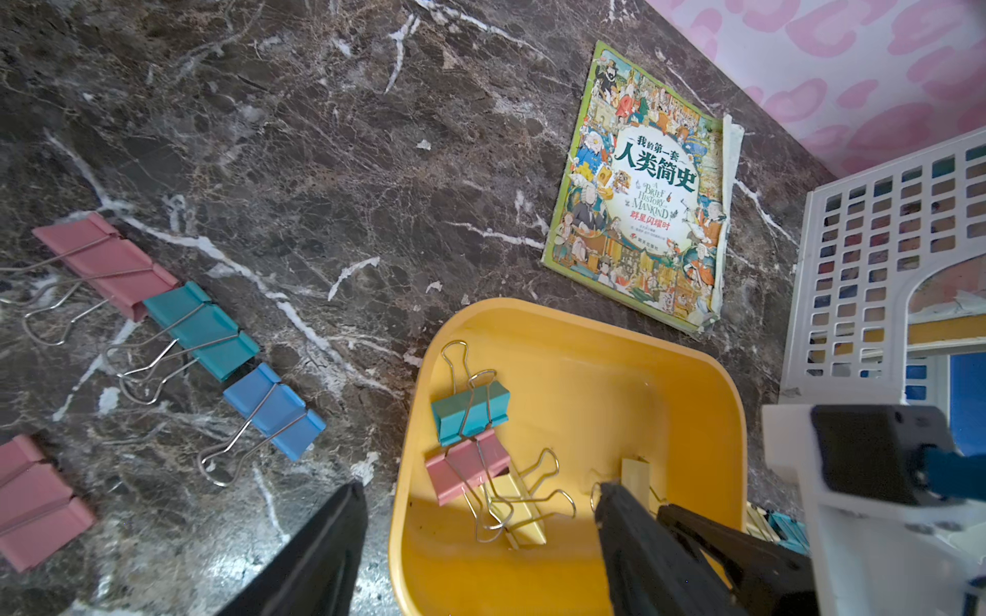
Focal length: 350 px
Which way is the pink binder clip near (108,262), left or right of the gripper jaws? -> left
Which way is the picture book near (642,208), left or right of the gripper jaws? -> right
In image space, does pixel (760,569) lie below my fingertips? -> yes
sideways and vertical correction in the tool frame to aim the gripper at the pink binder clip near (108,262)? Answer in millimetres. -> 189 left, 29 up
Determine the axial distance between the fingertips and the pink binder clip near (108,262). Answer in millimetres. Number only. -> 103
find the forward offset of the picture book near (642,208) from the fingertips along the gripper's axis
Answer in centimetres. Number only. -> 26.6
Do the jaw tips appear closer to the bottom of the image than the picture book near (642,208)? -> yes
